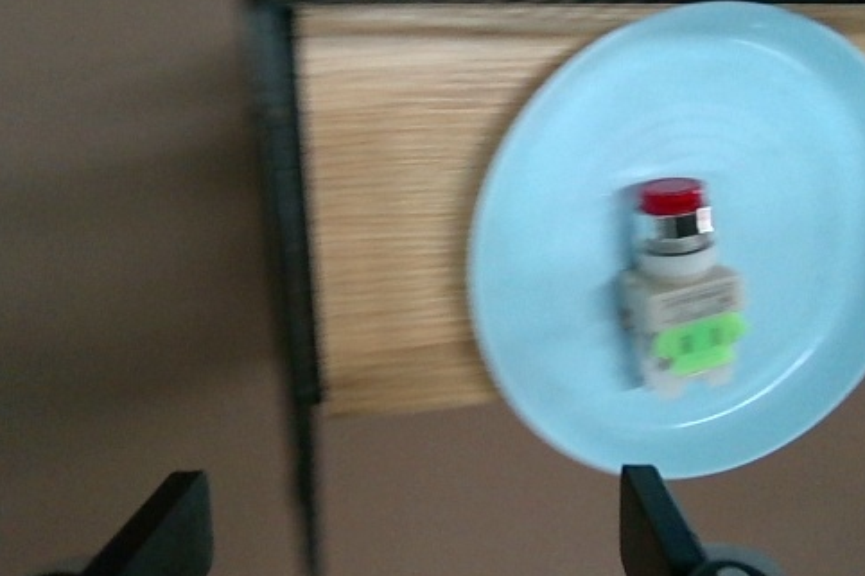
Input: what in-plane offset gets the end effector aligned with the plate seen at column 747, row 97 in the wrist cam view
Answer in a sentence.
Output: Centering the claw on the plate seen at column 747, row 97 means moving it 4.8 inches to the right and 4.0 inches up.
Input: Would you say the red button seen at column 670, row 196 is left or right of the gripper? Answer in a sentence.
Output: The red button seen at column 670, row 196 is positioned to the gripper's right.
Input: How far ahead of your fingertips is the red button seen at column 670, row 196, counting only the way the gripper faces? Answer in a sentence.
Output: Counting only the direction the gripper points, the red button seen at column 670, row 196 is ahead of the jaw tips by 4.2 inches.
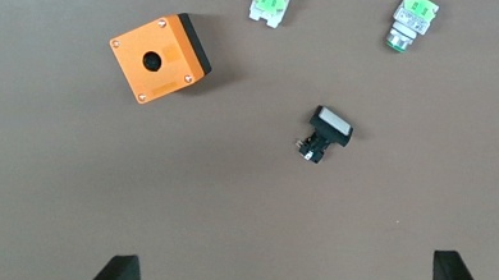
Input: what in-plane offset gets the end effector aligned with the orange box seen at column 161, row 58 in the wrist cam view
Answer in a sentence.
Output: Centering the claw on the orange box seen at column 161, row 58 means moving it 6.3 inches to the left and 2.0 inches up.
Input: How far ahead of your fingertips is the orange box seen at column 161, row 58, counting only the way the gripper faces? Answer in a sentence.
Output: Counting only the direction the gripper points, the orange box seen at column 161, row 58 is ahead of the jaw tips by 14.5 inches.
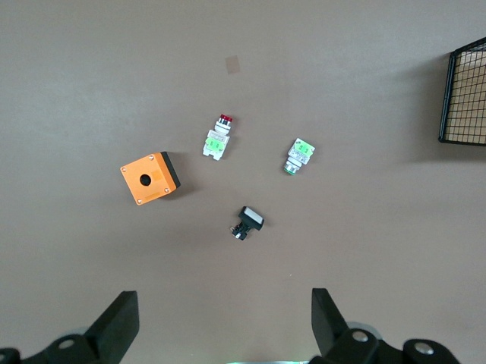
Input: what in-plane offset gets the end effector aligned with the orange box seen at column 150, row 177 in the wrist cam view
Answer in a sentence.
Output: Centering the claw on the orange box seen at column 150, row 177 means moving it 6.3 inches to the left and 1.7 inches up.
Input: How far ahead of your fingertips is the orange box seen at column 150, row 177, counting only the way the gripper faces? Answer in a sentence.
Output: Counting only the direction the gripper points, the orange box seen at column 150, row 177 is ahead of the jaw tips by 14.5 inches.
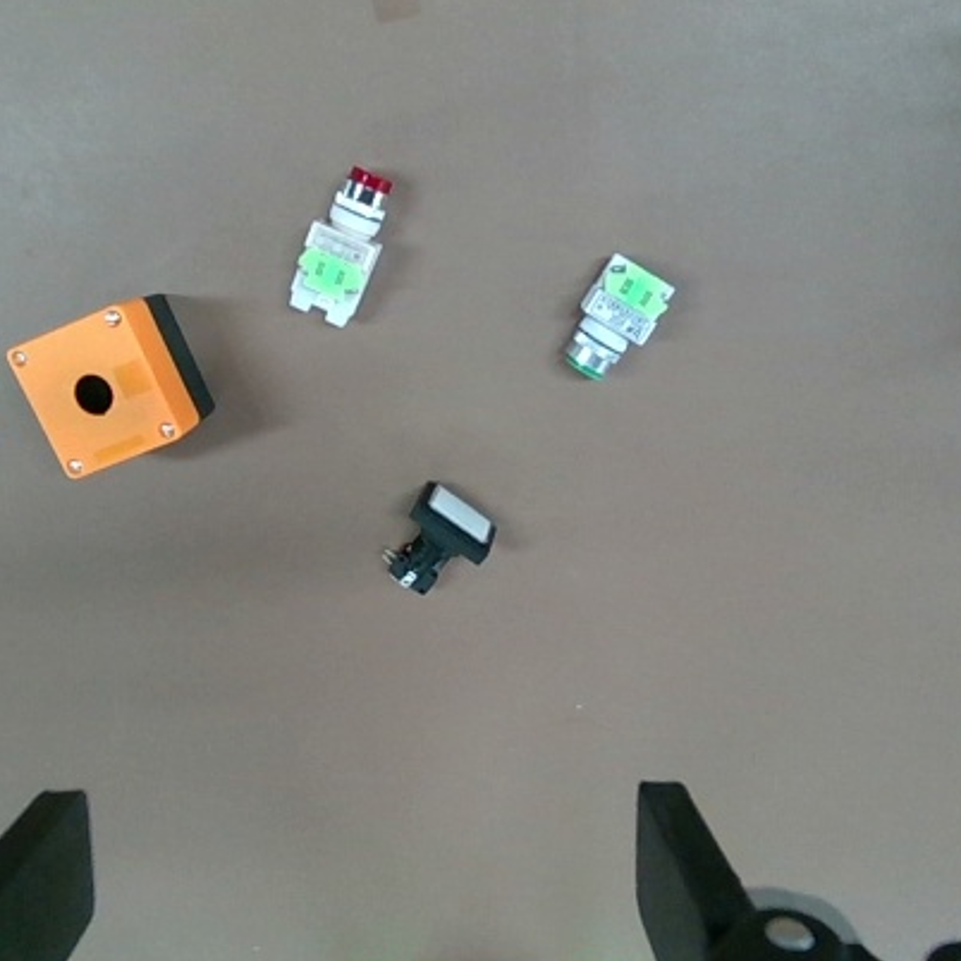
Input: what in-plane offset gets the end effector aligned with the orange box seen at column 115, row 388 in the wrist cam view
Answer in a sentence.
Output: Centering the claw on the orange box seen at column 115, row 388 means moving it 6.1 inches to the left and 2.8 inches up.
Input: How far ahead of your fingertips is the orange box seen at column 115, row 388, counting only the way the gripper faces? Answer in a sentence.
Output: Counting only the direction the gripper points, the orange box seen at column 115, row 388 is ahead of the jaw tips by 12.9 inches.
